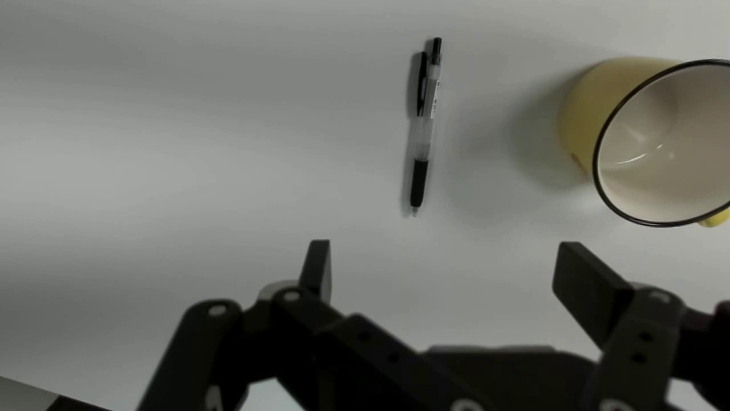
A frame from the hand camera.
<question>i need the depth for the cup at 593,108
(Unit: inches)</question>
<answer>It's 10.0 inches away.</answer>
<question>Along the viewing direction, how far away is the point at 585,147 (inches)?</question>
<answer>Approximately 10.0 inches.</answer>
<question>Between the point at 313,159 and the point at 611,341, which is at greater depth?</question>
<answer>The point at 313,159 is further away.</answer>
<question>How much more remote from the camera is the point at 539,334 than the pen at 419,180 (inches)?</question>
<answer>Roughly 2.4 inches farther from the camera.</answer>
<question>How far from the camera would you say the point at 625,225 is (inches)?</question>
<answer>Roughly 13.8 inches from the viewpoint.</answer>
